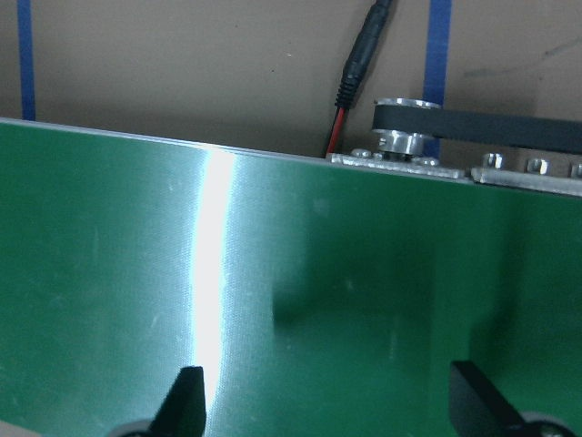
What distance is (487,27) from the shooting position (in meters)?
0.197

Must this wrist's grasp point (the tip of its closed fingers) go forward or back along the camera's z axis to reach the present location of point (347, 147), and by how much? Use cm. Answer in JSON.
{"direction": "forward", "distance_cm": 6.0}

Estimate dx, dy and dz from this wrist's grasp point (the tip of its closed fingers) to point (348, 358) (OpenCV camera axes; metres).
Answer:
(0.010, -0.005, 0.004)

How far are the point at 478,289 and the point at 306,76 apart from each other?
5.37 inches

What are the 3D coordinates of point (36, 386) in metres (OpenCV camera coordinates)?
(-0.127, 0.083, 0.204)

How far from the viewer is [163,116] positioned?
0.800 feet

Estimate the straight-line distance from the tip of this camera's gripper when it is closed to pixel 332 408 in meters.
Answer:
0.019

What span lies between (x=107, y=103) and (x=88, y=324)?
0.133 meters

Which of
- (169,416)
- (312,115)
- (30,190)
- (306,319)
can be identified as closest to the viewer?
(169,416)

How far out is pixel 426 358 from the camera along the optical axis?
156 mm

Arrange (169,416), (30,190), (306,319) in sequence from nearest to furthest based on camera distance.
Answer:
(169,416), (306,319), (30,190)

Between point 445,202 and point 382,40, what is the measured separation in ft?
0.343

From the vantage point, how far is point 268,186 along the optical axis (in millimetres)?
161

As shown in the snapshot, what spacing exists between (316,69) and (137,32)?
108 mm

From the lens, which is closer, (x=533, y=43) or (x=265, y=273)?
(x=265, y=273)

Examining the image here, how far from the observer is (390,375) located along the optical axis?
16.1 cm

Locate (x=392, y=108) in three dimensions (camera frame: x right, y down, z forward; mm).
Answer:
(39, -43, 169)

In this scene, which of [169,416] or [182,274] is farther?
[182,274]

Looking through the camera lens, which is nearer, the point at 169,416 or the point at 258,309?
the point at 169,416

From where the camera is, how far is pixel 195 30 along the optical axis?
232 mm

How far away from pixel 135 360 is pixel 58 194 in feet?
0.268

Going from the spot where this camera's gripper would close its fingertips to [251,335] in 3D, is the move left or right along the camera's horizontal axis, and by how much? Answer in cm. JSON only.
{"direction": "left", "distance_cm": 2.9}

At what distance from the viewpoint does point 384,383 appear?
162 mm

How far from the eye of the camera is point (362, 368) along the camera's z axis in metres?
0.163

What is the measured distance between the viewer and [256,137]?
9.13 inches

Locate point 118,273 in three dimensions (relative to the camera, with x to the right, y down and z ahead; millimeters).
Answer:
(-78, 25, 184)

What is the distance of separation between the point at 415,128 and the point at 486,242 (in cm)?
5.2
